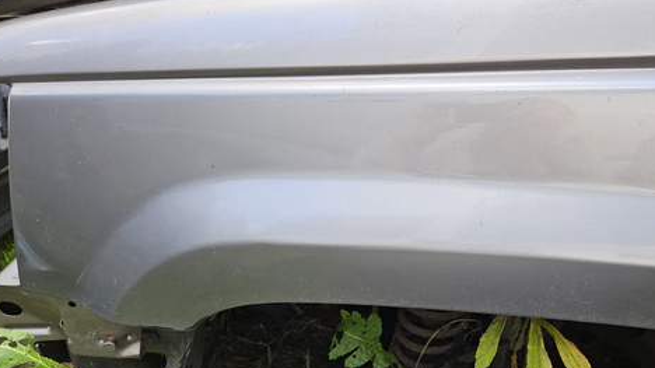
Prompt: The long narrow green leaf at <539, 364> is how far from the camera? Use a full sentence.
Response: From the lens, the long narrow green leaf at <539, 364> is about 837 millimetres away.

Prompt: Tell me the width of the coil spring in the real world. Use a full sentence.
Response: The coil spring is approximately 118 millimetres in width.

Prompt: The coil spring is how far from the camera? Use a full sentence.
Response: From the look of it, the coil spring is 1014 millimetres from the camera.

